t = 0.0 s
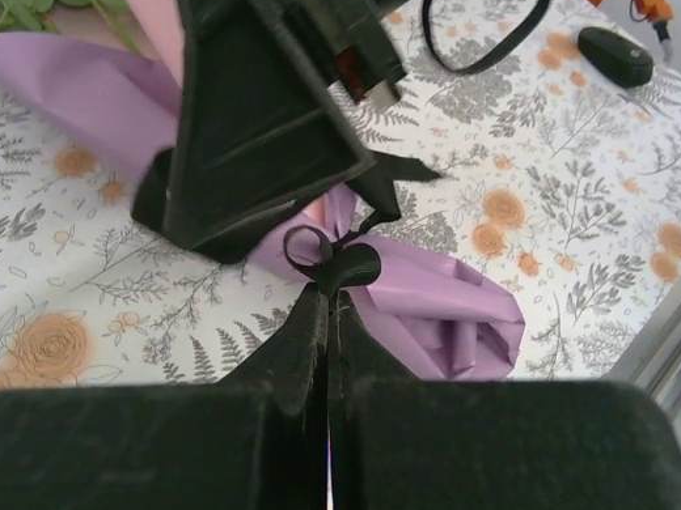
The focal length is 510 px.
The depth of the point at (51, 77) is 32.2cm.
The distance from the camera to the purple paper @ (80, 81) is 33.4cm.
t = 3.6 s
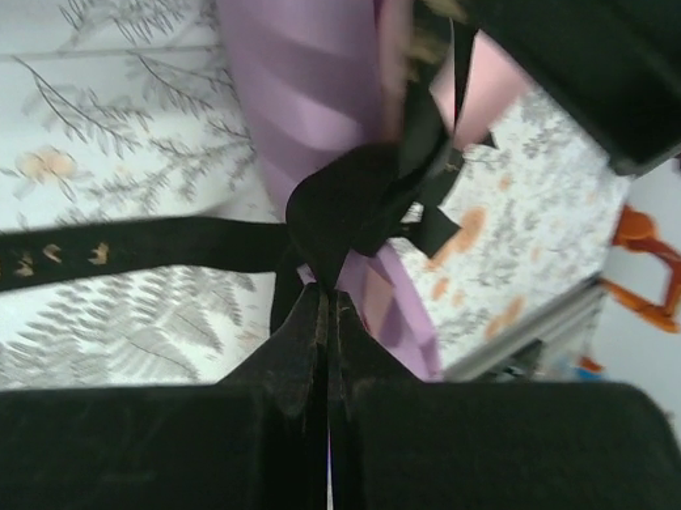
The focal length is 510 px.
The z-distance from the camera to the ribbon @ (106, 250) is 21.3cm.
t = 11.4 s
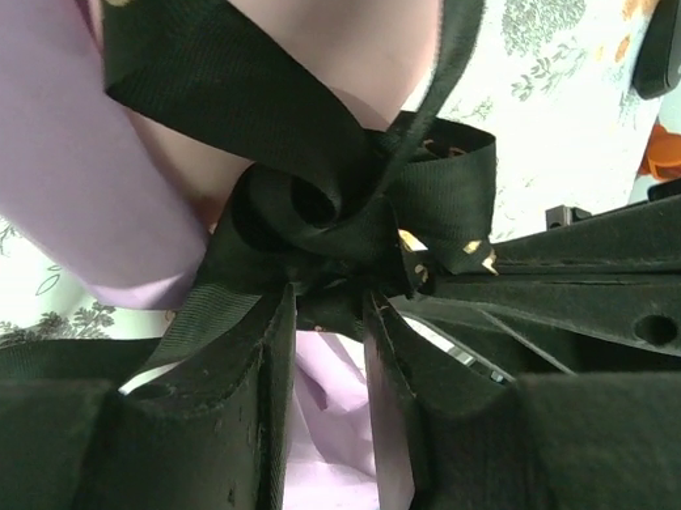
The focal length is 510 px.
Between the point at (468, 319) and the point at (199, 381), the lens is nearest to the point at (199, 381).
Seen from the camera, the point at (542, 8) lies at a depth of 30.7cm.
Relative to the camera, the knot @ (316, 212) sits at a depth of 12.9cm.
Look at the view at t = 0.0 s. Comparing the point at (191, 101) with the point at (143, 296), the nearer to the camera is the point at (191, 101).
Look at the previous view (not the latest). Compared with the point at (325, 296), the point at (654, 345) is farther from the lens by 63.9cm.
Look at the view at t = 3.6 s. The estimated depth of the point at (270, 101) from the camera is 19.3cm.
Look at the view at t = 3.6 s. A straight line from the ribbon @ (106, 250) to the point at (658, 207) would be 75.2cm long.
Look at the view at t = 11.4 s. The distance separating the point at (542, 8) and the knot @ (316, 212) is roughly 26.0cm.
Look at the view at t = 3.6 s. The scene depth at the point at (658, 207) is 72.7cm.
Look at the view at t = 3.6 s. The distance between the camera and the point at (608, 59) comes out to 12.8cm.
